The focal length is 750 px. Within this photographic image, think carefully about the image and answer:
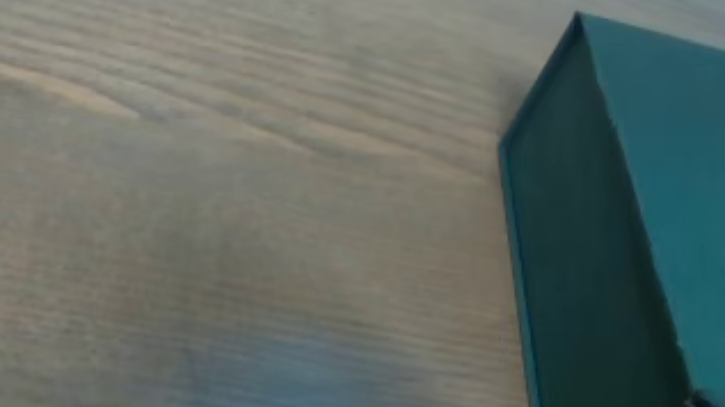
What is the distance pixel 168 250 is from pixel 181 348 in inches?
1.57

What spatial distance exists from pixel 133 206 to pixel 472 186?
15.0 cm

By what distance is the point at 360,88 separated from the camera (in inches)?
14.24

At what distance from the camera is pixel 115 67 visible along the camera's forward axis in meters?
0.321

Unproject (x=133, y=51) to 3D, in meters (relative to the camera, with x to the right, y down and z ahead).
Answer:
(-0.105, -0.070, 0.331)

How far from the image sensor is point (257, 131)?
322mm

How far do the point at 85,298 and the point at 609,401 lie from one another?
16.9 cm

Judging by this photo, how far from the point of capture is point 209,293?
263 millimetres

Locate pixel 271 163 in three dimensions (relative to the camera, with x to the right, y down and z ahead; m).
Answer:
(-0.039, -0.017, 0.312)

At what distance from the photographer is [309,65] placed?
0.361 m

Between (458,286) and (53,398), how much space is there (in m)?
0.154

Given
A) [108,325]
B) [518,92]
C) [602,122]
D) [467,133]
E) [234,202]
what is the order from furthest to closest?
[518,92]
[467,133]
[234,202]
[602,122]
[108,325]

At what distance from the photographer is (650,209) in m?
0.233

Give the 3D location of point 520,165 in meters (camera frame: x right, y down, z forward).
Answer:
(0.069, -0.017, 0.334)

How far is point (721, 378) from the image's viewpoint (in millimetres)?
197

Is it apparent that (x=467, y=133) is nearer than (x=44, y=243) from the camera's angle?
No

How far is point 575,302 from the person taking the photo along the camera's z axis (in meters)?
0.258

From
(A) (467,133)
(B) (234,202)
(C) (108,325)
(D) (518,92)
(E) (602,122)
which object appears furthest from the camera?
(D) (518,92)

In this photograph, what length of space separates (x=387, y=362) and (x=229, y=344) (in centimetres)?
5.6

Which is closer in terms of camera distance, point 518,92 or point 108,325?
point 108,325

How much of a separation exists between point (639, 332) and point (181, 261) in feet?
0.503

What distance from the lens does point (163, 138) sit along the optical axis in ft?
0.996

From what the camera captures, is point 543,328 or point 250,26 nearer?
point 543,328
